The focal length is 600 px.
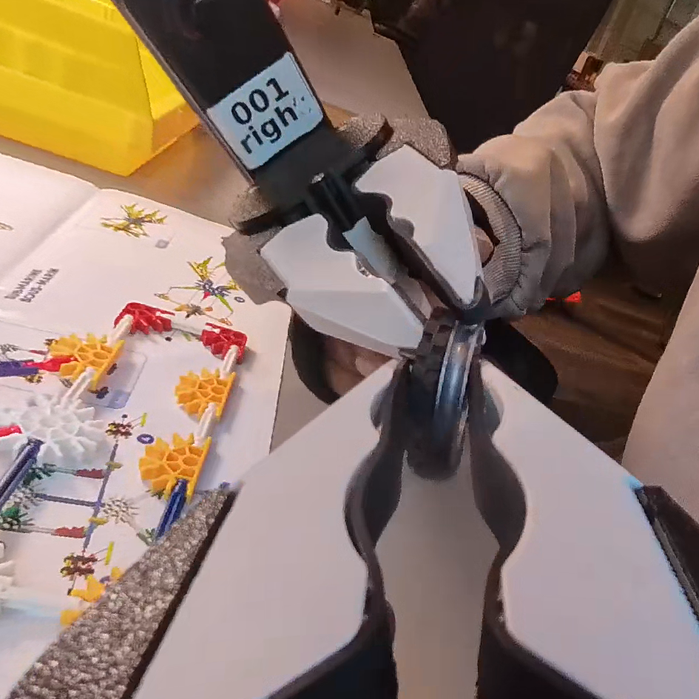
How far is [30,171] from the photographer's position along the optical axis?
477 millimetres

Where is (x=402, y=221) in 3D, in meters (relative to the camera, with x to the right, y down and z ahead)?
(0.018, -0.035, 0.181)

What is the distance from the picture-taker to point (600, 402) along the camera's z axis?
1927mm

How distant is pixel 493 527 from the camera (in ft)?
0.352

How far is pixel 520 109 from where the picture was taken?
3.772ft

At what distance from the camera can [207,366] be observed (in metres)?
0.334

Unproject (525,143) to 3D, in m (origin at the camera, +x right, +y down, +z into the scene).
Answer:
(0.124, -0.135, 0.411)

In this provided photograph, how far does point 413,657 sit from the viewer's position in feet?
0.684

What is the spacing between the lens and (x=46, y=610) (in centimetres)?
19.4

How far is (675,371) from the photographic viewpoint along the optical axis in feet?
0.838

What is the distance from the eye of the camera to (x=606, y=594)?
0.069m
